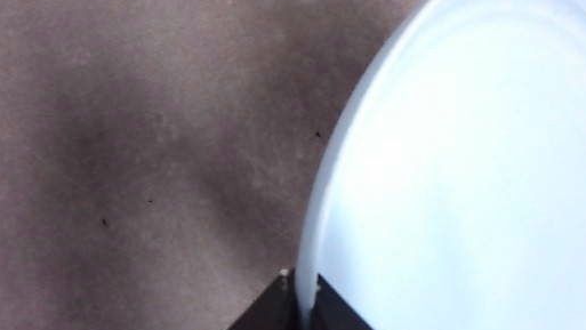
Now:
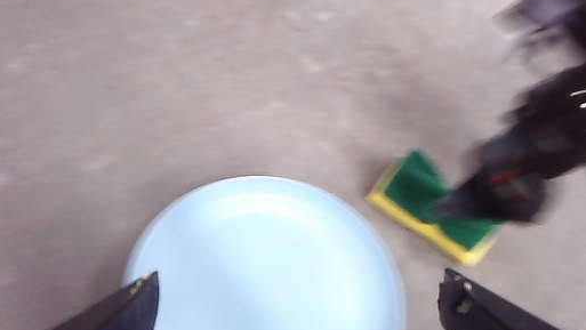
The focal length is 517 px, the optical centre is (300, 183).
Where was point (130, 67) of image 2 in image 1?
out of view
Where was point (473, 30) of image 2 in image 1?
out of view
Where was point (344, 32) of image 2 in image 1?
out of view
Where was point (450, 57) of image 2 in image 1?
out of view
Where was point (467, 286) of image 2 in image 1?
on the gripper
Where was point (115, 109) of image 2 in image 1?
out of view
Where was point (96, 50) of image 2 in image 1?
out of view
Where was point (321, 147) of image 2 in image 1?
out of view
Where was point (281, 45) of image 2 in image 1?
out of view
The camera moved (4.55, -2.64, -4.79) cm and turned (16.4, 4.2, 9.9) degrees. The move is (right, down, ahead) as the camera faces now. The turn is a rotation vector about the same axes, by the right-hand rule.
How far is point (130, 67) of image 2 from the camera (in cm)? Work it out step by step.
In image 1: out of view, so can't triangulate
Depth ≈ 52.0 cm
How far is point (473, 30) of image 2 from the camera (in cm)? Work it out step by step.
In image 1: out of view, so can't triangulate
Depth ≈ 66.9 cm
